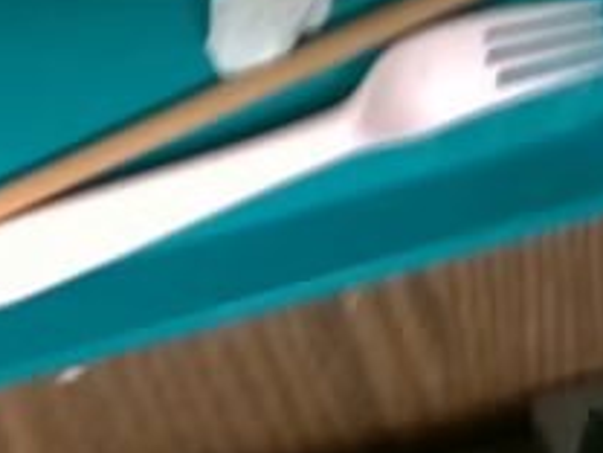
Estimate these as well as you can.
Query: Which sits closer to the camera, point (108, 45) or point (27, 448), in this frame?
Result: point (108, 45)
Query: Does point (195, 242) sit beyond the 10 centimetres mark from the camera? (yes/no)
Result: yes
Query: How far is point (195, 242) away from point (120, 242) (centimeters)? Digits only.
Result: 2.2
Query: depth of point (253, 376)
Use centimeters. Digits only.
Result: 27.2
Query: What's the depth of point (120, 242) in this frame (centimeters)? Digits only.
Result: 22.2
